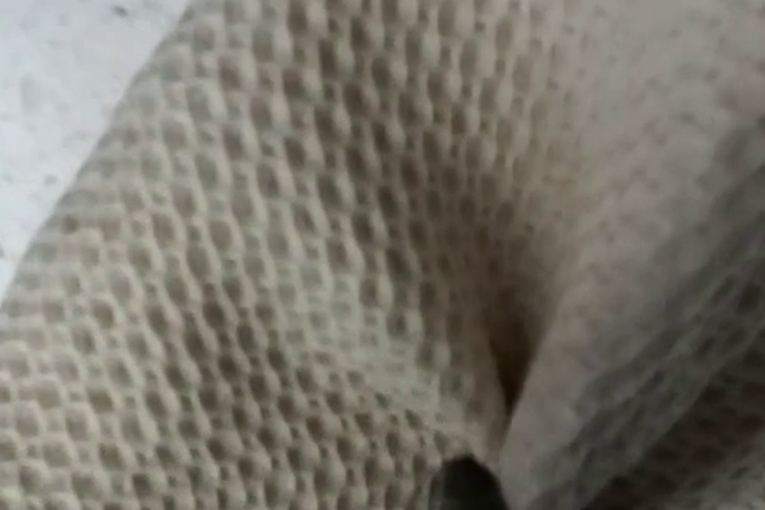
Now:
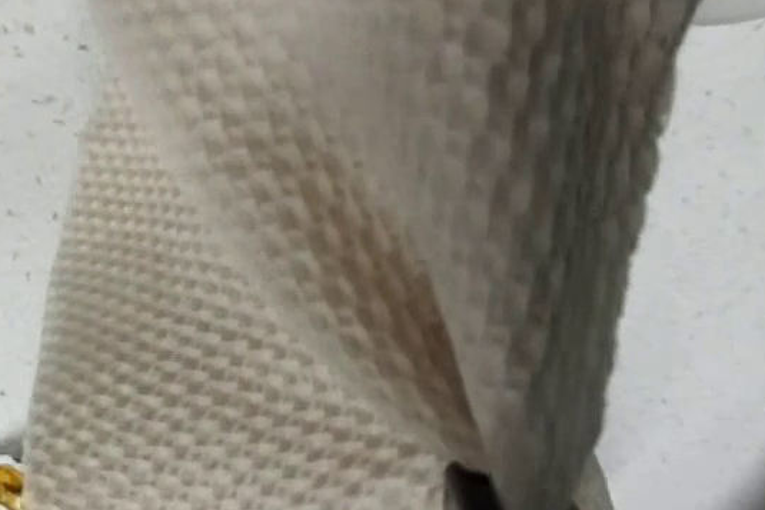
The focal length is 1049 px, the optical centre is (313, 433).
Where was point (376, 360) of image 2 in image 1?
moved
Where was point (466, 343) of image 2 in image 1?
moved
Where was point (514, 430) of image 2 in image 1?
moved
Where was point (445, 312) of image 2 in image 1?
moved
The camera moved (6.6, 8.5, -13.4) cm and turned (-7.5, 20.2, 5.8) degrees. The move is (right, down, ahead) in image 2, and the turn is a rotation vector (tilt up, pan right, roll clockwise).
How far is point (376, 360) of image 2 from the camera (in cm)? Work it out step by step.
In image 1: it moved, so can't triangulate
Estimated depth ≈ 15.1 cm
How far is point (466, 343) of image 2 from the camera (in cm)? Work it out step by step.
In image 1: it moved, so can't triangulate
Estimated depth ≈ 13.7 cm
